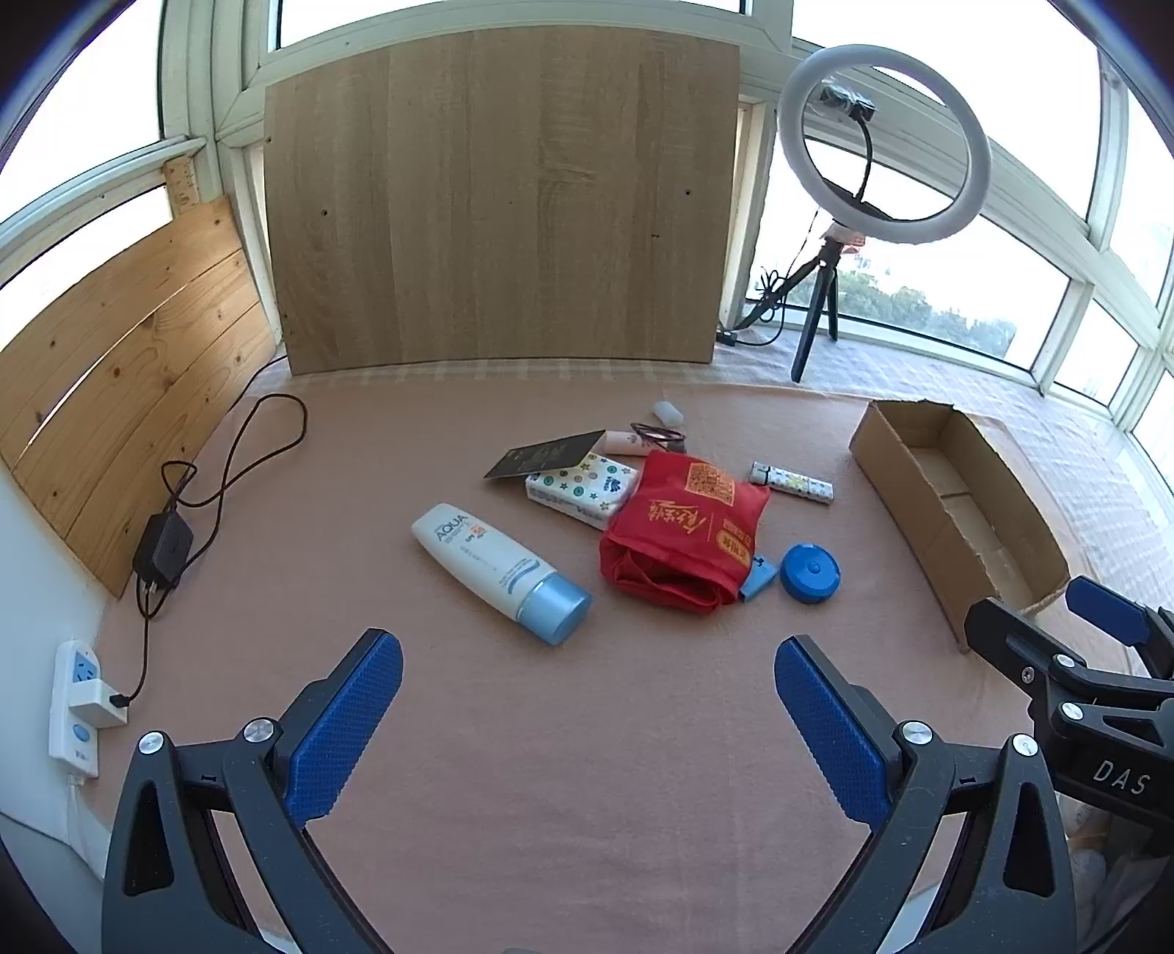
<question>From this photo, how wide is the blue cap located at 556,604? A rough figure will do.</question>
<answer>4 cm</answer>
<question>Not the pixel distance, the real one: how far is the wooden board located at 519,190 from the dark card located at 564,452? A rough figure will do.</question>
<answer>30 cm</answer>
